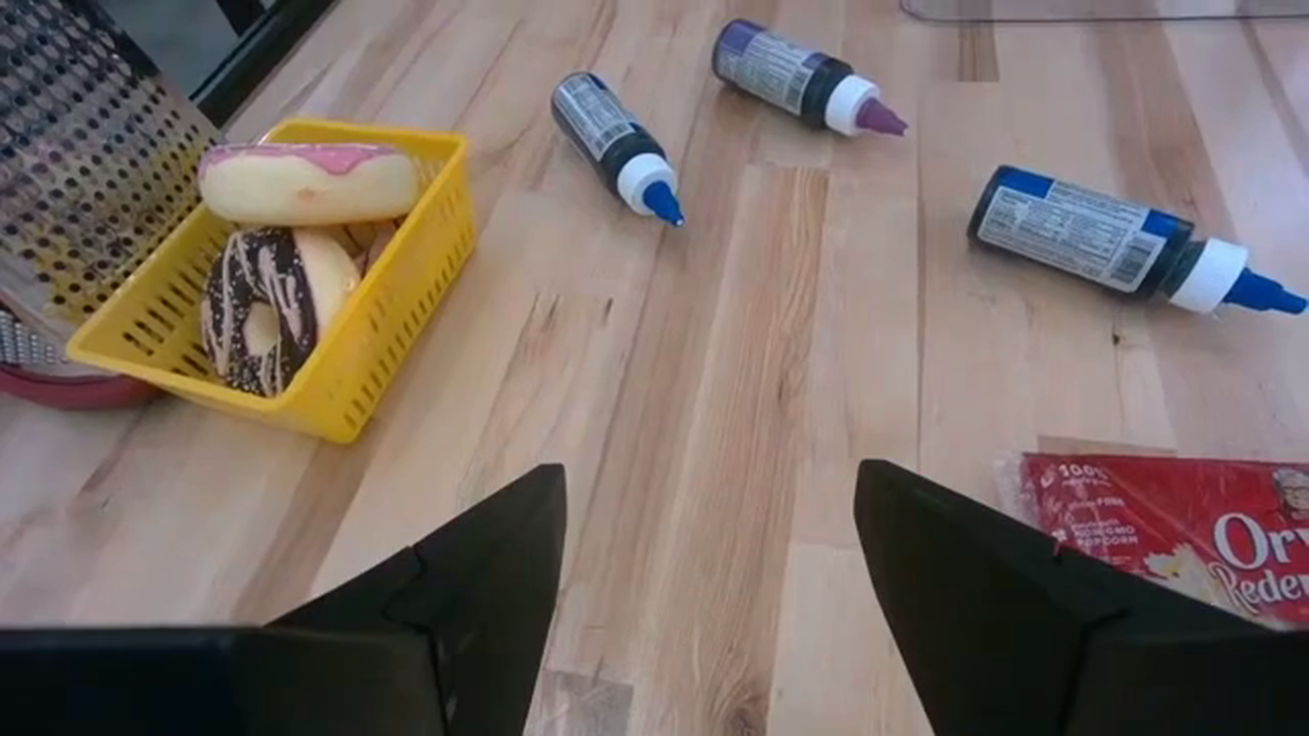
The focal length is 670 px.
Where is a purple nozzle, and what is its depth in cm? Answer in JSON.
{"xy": [874, 119], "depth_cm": 33.7}
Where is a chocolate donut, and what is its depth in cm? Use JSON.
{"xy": [283, 274], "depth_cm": 26.2}
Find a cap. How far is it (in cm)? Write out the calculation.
Position in the image: (647, 176)
Edge pixels: (646, 213), (664, 159)
Size in pixels = √((664 - 646)² + (213 - 159)²) = 57 px
Physical size ≈ 2.8 cm
Distance from the camera = focal length · physical size / size in pixels = 670 · 2.8 / 57 = 32.9 cm
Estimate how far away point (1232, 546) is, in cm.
20.7
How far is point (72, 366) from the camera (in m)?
0.299
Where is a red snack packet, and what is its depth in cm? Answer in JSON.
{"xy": [1193, 522], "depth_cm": 21.2}
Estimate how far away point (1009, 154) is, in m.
0.338
